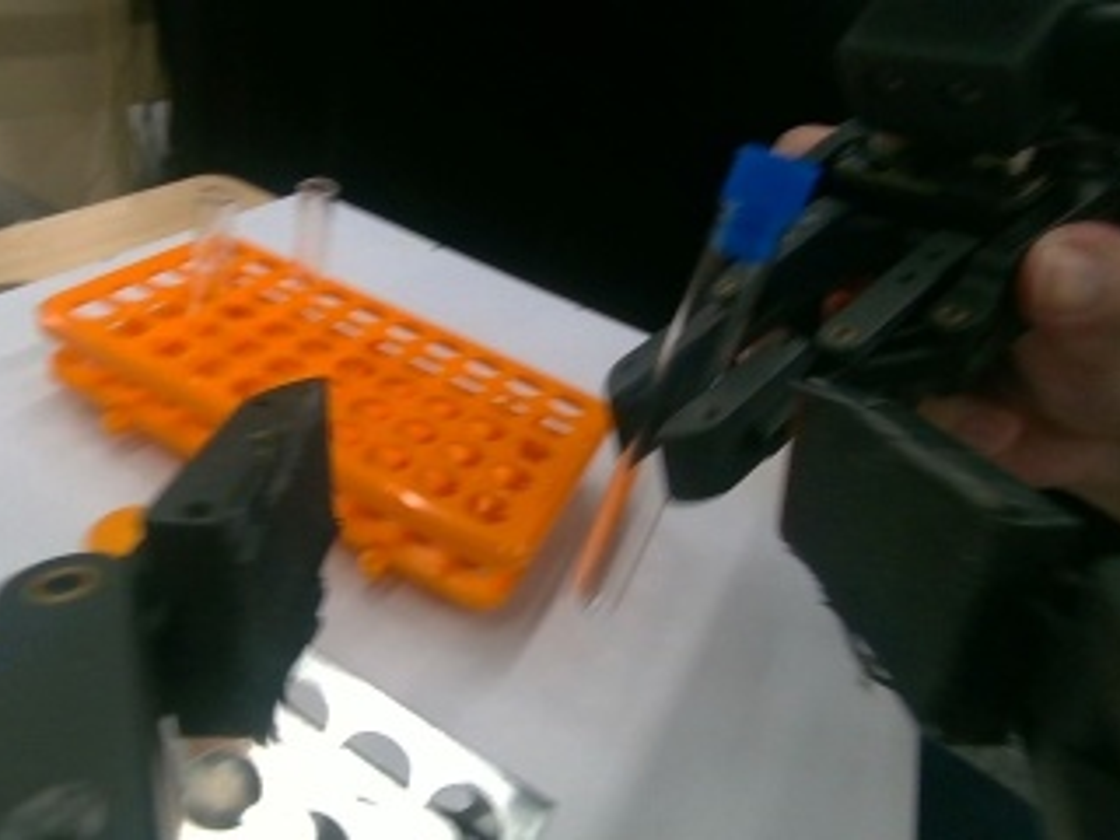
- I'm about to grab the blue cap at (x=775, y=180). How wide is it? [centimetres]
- About 1.5 cm
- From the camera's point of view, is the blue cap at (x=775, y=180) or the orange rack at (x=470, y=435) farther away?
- The orange rack
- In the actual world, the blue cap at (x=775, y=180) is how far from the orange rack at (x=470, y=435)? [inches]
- About 7.7 in
